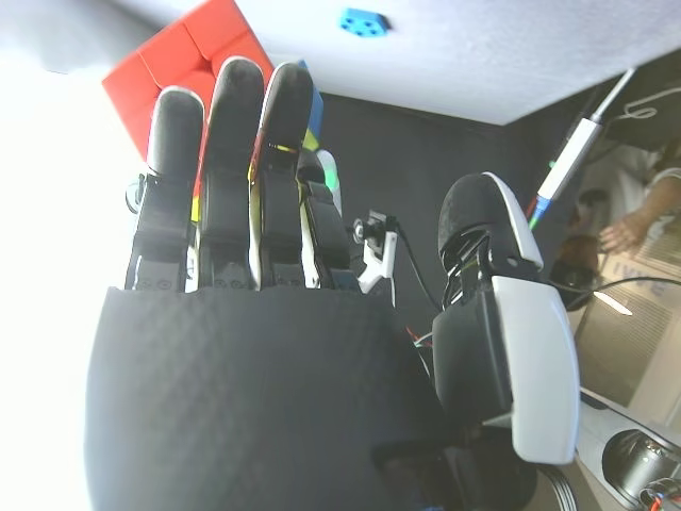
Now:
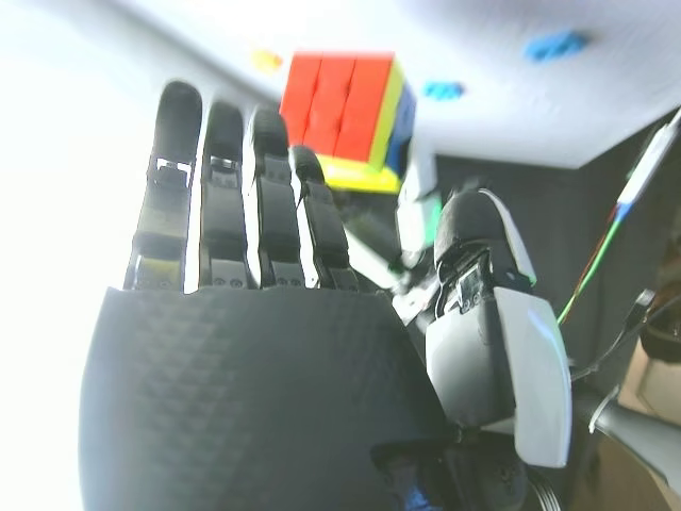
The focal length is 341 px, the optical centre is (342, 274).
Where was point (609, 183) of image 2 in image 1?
[529, 140]
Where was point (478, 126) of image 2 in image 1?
[406, 72]
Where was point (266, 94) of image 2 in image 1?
[138, 9]
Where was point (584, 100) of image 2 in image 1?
[526, 54]
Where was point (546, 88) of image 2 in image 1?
[487, 35]
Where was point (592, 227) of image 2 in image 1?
[510, 183]
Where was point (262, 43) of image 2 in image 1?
out of view
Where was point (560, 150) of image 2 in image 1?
[490, 106]
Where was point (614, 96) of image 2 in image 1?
[560, 53]
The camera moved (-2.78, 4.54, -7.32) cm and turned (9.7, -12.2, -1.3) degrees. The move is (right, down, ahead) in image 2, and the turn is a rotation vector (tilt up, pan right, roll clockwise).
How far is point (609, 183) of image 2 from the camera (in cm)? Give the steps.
Match in image 1: (529, 140)
Lens distortion: too large to triangulate
Depth ~ 96.1 cm
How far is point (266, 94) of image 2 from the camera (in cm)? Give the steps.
Match in image 1: (138, 9)
Lens distortion: too large to triangulate
Depth ~ 61.0 cm
